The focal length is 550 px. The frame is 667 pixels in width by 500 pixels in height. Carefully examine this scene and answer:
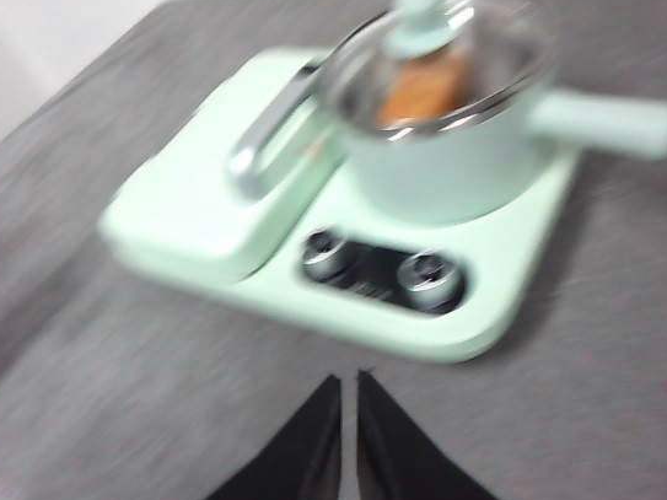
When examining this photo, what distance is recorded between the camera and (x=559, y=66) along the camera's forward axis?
0.571m

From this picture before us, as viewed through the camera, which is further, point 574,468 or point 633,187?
point 633,187

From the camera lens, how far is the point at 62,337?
53.3cm

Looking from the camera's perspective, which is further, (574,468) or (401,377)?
(401,377)

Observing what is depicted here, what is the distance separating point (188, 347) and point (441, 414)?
226mm

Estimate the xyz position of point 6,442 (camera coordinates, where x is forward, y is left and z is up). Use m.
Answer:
(0.466, 0.272, -0.161)

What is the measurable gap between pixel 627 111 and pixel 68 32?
1.336m

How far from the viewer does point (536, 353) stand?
37.3 cm

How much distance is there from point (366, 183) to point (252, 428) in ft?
0.646

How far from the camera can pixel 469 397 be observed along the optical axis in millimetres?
367

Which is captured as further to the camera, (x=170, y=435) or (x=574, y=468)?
(x=170, y=435)

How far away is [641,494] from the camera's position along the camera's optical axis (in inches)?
11.77

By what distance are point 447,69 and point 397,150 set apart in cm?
7.9

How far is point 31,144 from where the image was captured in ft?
2.735

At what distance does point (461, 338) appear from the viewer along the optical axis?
1.106 ft

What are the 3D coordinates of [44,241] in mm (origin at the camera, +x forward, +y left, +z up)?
(650, 332, 10)

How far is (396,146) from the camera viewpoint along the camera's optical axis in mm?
357

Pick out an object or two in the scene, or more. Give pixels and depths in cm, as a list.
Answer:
- lid [435,41]: 36.4 cm
- steamer [447,151]: 35.2 cm
- orange-brown potatoes [425,86]: 38.3 cm
